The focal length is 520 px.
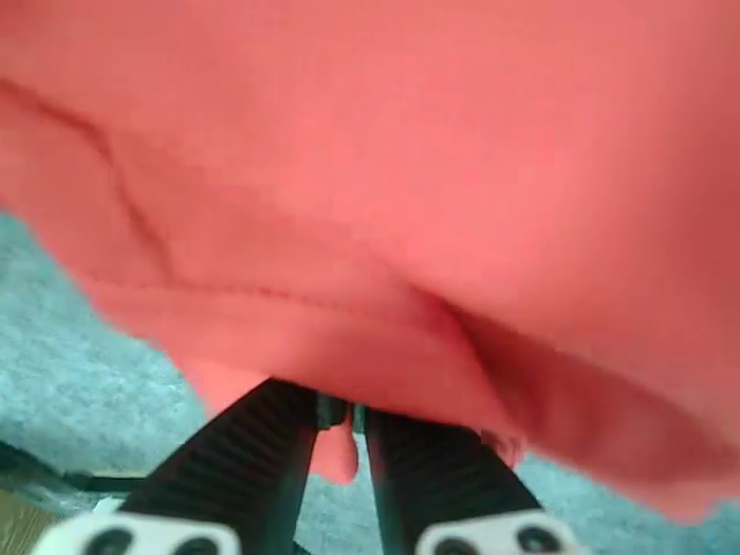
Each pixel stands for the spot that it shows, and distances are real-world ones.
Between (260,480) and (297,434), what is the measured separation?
0.049 feet

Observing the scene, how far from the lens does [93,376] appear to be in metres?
0.166

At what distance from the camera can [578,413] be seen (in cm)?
14.2

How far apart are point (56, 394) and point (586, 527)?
0.623ft

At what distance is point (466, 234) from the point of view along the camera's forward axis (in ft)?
0.355

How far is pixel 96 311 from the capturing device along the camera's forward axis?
14.4cm

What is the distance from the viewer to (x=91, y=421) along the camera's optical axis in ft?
0.601

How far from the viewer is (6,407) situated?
0.183 metres

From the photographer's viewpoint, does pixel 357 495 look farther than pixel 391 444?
Yes

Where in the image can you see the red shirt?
(405,197)

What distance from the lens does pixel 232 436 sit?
0.095 m

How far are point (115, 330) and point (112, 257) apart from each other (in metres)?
0.032

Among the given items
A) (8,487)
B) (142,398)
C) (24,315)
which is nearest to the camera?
(24,315)

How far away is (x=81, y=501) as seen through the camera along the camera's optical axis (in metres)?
0.220

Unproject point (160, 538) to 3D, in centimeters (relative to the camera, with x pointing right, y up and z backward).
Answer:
(-2.9, -3.5, -6.9)

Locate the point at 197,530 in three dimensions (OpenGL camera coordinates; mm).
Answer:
(-25, -34, -72)

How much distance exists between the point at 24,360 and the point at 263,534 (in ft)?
0.422

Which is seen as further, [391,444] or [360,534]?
[360,534]
